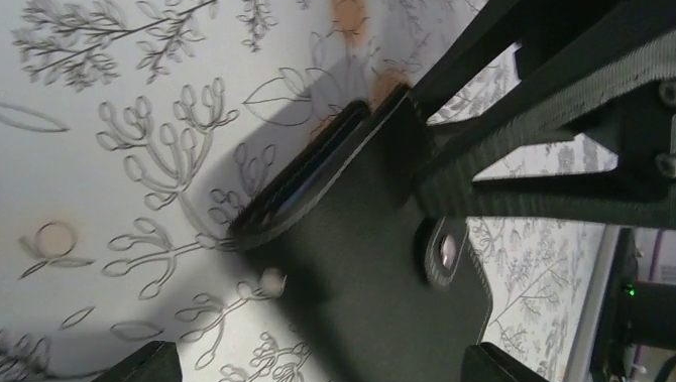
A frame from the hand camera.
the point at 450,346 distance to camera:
17.1 centimeters.
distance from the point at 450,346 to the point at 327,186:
9.5 centimeters.
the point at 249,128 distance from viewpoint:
11.6 centimeters.
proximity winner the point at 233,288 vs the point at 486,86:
The point at 233,288.
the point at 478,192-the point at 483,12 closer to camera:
The point at 478,192.
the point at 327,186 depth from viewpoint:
11.7 centimeters.
